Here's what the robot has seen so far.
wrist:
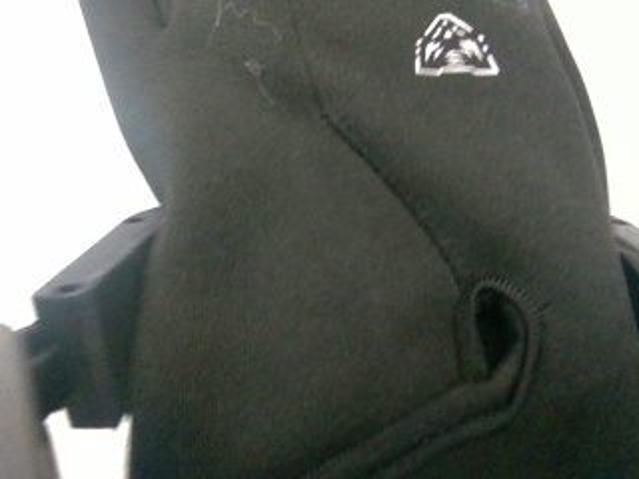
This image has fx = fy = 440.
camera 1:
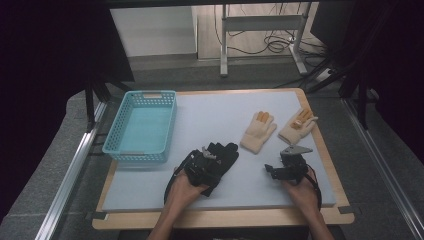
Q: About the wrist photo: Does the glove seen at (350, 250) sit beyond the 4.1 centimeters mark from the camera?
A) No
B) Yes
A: B
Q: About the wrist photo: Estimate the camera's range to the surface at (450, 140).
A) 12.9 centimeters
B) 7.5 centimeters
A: B
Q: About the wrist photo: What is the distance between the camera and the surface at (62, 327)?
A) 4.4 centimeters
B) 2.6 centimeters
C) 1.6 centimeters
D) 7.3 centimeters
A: D
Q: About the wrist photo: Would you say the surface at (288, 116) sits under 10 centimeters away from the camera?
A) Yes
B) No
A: A
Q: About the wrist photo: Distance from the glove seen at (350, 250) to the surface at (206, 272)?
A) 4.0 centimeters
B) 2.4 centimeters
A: B
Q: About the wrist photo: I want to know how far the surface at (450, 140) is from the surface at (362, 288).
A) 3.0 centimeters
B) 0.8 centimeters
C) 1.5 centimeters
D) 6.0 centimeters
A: A
